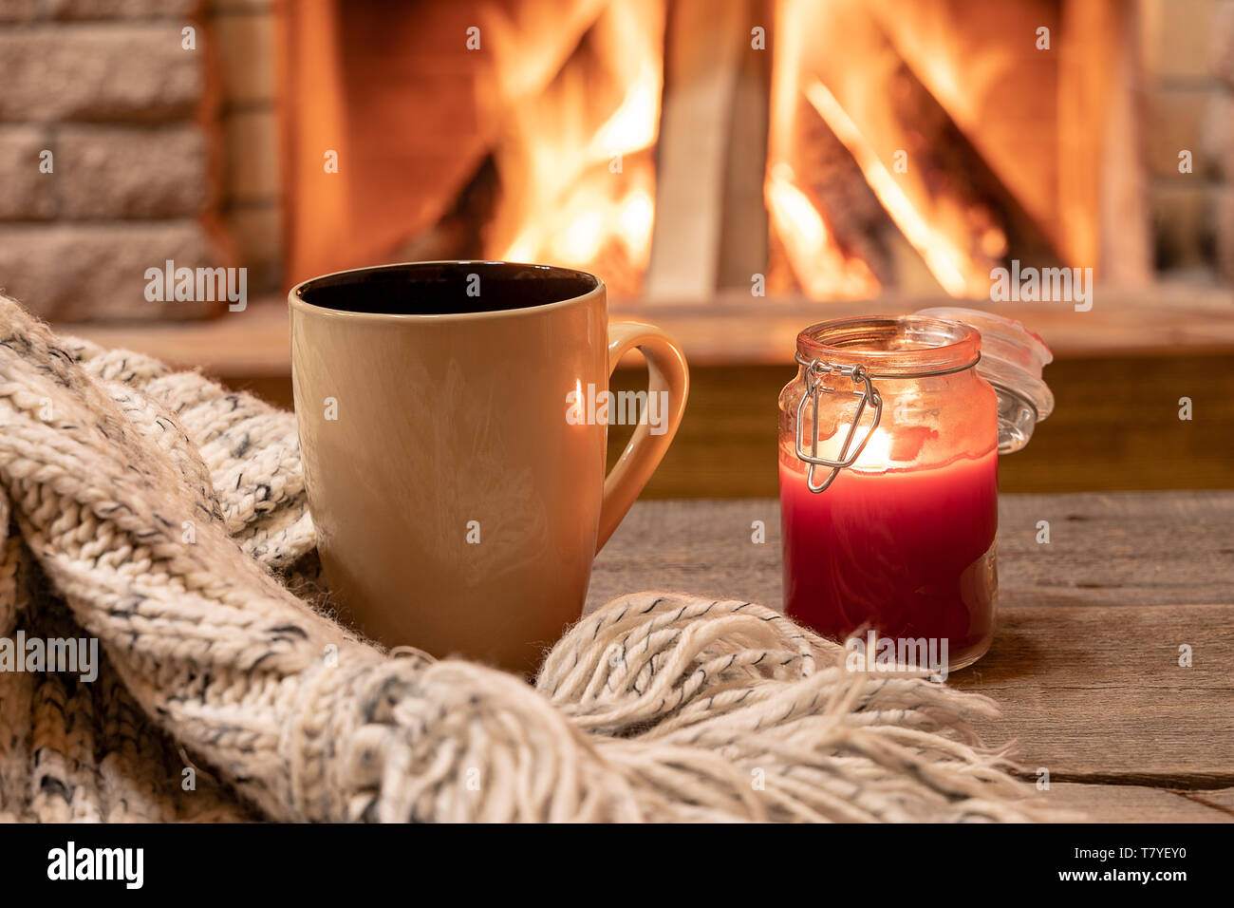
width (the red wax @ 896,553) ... 6.2 centimetres
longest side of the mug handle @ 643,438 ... 7.0 centimetres
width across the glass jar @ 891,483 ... 6.6 centimetres
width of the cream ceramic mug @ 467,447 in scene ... 10.3 centimetres
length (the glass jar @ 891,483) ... 10.0 centimetres
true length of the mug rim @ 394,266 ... 9.0 centimetres
